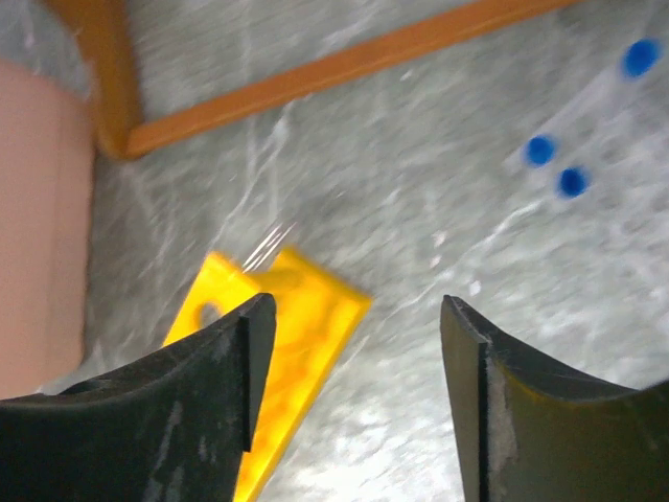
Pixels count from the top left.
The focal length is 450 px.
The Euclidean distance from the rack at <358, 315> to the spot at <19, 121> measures 28.4 cm.
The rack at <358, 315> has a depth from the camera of 31.6 cm.
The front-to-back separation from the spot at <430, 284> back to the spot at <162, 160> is 9.1 cm.
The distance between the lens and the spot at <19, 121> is 34.9 cm.
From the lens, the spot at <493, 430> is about 7.7 cm away.
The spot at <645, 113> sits 25.3 cm from the camera.
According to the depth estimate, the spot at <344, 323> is 31.6 cm from the camera.
